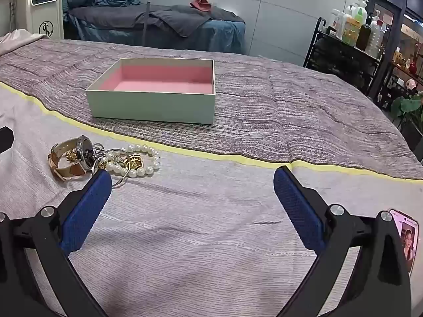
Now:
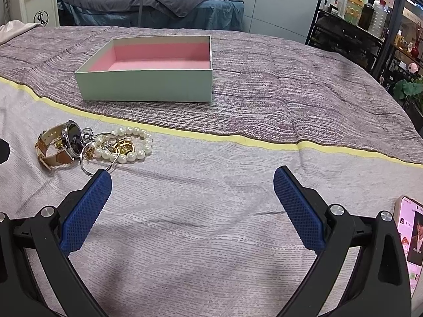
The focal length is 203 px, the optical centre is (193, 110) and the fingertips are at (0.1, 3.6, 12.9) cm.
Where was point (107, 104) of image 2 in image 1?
[115, 121]
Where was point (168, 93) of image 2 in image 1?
[174, 114]
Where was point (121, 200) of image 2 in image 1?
[132, 210]
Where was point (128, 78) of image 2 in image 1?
[137, 100]
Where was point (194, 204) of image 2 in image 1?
[198, 214]
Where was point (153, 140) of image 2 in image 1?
[160, 157]
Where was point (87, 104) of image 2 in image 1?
[96, 121]
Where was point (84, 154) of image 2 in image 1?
[96, 167]
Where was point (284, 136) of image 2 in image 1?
[279, 156]
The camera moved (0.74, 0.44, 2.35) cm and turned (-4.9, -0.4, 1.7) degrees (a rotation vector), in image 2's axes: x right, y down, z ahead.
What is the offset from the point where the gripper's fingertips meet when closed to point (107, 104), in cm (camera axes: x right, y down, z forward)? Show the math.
In image 1: (115, 121)
Lens distortion: too large to triangulate
Estimated depth ≈ 27.3 cm
Right of the camera ≈ -12.4 cm
Down from the camera ≈ -1.0 cm
From the fingertips = (right, down, depth) - fingertips = (-12.4, -1.0, 27.3) - (0.1, 3.6, 12.9) = (-12.5, -4.6, 14.4) cm
Between the fingers? no
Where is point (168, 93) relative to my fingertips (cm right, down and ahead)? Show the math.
In image 1: (174, 114)
Lens distortion: small
Without the rotation = (174, 114) rotated by (4.9, 0.4, -1.7) degrees = (175, 97)
Parallax in x = 175 - 168 = 7 px, too small to triangulate
Estimated depth ≈ 26.4 cm
Right of the camera = (x - centre x) × depth / focal length = (168 - 193) × 26.4 / 203 = -3.3 cm
Down from the camera = (y - centre y) × depth / focal length = (93 - 110) × 26.4 / 203 = -2.2 cm
From the fingertips = (right, down, depth) - fingertips = (-3.3, -2.2, 26.4) - (0.1, 3.6, 12.9) = (-3.4, -5.8, 13.5) cm
Between the fingers? no
